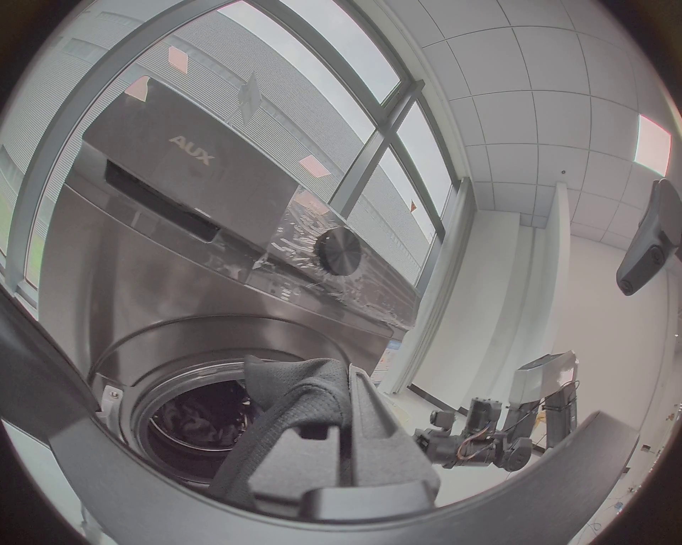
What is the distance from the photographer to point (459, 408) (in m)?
1.679

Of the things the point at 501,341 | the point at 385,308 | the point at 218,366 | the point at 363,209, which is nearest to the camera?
the point at 218,366

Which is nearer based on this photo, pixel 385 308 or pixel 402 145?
pixel 385 308

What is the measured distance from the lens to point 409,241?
177.2 centimetres

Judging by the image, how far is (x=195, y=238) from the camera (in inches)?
5.12

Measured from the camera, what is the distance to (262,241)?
0.528 feet

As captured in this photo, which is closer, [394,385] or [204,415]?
[204,415]

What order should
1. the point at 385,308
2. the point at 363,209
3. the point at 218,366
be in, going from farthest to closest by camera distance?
the point at 363,209 → the point at 385,308 → the point at 218,366

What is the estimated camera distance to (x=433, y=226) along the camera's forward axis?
2.008 metres

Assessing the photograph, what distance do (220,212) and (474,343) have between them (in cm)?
253.4

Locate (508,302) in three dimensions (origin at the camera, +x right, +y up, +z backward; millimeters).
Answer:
(2110, -388, -1795)

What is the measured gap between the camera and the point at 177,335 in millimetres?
142

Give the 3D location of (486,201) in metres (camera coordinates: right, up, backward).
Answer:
(2.138, 1.046, -2.170)

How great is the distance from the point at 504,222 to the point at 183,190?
3.190 meters

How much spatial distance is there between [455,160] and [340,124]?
176.8 centimetres

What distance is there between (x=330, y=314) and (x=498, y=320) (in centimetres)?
257.0

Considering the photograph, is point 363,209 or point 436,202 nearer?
point 363,209

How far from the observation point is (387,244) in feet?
5.135

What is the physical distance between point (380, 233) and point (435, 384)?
1.929 m

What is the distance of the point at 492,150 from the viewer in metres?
1.468

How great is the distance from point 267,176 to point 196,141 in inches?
2.87

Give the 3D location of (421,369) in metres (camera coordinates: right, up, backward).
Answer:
(1.013, -1.235, -2.042)

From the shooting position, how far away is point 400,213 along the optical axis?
1583 millimetres
